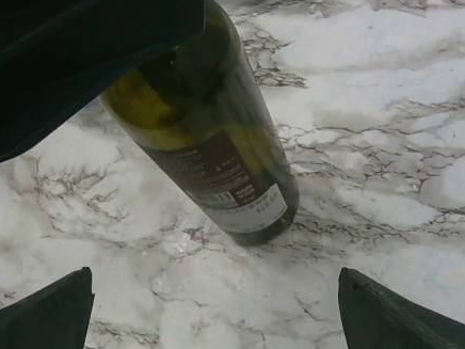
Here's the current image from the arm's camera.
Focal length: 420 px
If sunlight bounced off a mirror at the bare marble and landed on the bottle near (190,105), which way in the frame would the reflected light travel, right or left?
left
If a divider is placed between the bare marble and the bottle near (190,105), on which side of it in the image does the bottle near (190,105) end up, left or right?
left
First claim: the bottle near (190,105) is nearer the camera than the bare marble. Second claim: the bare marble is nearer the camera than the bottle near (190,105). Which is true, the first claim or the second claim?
the first claim
